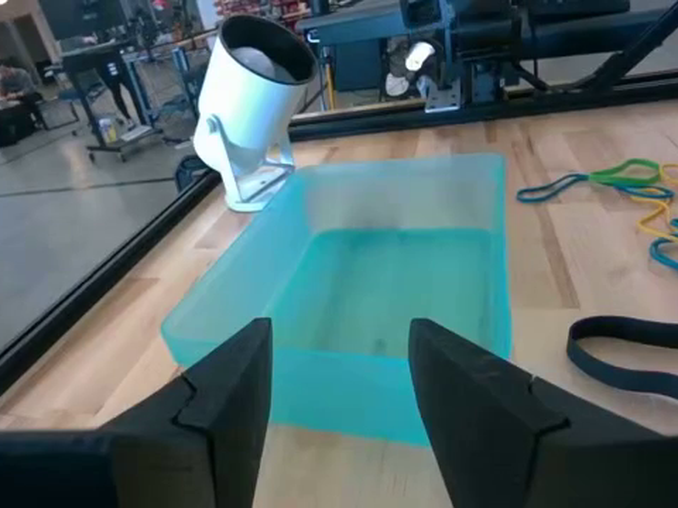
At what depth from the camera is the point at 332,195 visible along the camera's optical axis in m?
0.397

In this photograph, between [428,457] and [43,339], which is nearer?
[428,457]

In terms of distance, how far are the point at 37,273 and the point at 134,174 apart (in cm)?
92.0

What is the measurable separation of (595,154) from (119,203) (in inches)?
92.78

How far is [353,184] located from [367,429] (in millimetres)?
224

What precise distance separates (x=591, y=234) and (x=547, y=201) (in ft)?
0.163

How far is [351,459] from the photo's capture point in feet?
0.670

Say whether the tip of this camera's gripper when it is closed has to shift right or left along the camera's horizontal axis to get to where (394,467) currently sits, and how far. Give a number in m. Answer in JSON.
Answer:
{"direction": "right", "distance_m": 0.023}

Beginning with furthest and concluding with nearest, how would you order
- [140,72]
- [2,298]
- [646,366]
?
[140,72], [2,298], [646,366]

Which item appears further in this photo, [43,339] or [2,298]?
[2,298]

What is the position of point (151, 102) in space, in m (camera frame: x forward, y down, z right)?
(3.353, -1.150, -1.420)

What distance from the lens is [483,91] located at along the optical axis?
0.640 metres

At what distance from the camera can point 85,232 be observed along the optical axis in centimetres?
213.9

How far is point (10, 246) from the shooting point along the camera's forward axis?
2166 millimetres

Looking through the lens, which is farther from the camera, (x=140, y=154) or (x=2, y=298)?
(x=140, y=154)

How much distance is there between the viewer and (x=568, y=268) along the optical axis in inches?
10.95

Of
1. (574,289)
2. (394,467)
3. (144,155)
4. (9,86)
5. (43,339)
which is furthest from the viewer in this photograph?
(9,86)

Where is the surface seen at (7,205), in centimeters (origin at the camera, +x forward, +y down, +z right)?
(260.7, -29.8, -201.9)

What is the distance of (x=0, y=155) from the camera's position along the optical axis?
3482 millimetres

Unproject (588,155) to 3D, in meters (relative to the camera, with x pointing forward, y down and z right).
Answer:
(0.438, -0.090, 0.227)

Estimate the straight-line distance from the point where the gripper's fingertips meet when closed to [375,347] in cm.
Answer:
16.9

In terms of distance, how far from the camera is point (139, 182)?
2.503 metres

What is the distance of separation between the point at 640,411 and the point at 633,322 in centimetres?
5.0

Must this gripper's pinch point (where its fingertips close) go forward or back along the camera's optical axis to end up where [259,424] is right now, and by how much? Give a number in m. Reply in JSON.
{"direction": "back", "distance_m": 0.024}

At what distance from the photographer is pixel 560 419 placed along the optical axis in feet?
0.207

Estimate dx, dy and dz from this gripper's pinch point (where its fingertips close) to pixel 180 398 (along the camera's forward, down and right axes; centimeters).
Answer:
(-4.5, 0.1, -2.4)

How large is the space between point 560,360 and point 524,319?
0.097ft
